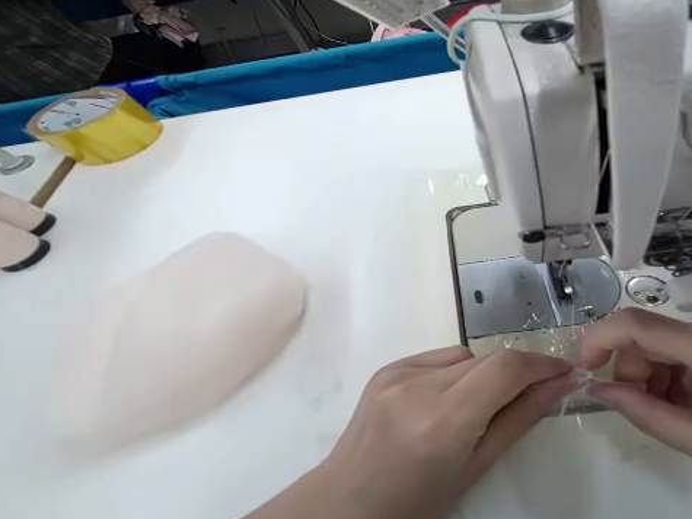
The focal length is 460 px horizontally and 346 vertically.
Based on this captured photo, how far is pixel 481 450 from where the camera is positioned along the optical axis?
0.663ft

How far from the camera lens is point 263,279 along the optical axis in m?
0.314

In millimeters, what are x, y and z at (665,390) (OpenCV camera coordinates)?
(150, 83, 206)

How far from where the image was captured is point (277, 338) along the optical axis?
316 millimetres

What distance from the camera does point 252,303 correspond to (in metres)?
0.307

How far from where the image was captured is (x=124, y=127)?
0.500 metres

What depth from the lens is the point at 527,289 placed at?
0.921ft

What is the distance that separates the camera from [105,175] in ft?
1.700

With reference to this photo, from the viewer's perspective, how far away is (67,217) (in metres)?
0.497

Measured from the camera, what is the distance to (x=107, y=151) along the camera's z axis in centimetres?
52.1
